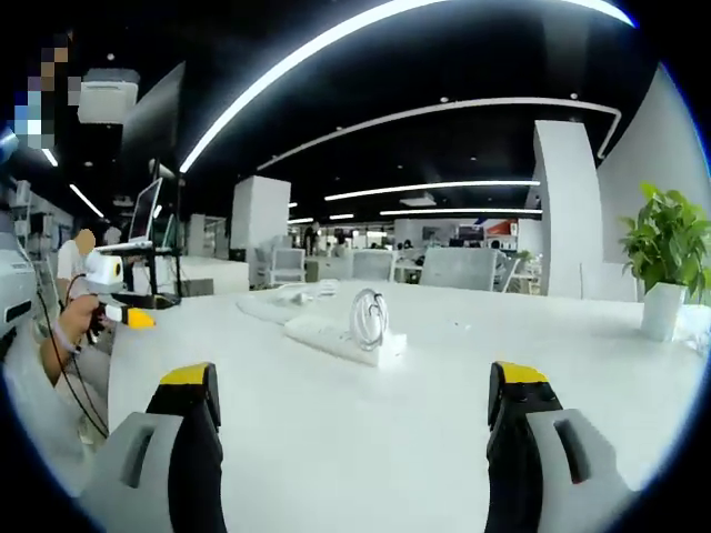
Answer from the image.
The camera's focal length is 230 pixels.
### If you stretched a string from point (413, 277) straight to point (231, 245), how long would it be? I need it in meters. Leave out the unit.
3.46

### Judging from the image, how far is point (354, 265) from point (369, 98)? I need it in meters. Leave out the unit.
1.92

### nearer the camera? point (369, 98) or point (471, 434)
point (471, 434)

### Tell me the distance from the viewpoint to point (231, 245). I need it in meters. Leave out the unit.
4.15

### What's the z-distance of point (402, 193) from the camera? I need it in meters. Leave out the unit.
4.43

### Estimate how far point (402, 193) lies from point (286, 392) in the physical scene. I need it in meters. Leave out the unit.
4.59

